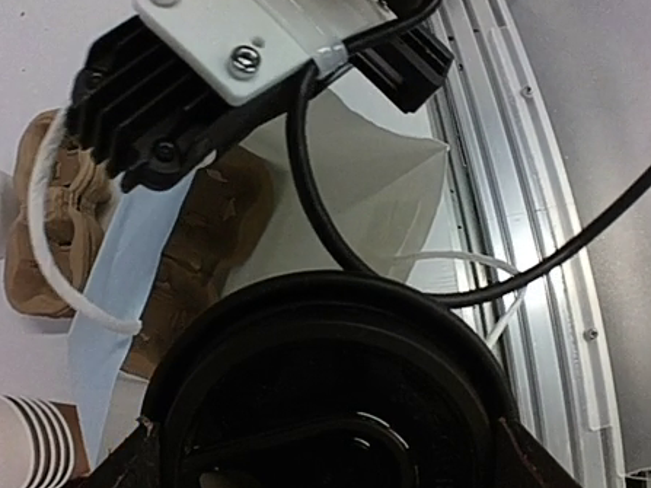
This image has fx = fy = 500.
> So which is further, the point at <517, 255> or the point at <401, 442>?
the point at <517, 255>
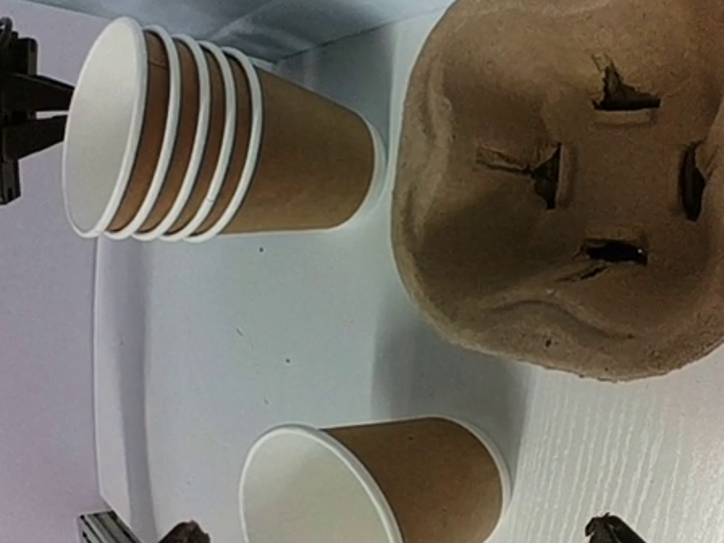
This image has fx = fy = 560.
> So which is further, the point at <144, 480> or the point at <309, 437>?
the point at <144, 480>
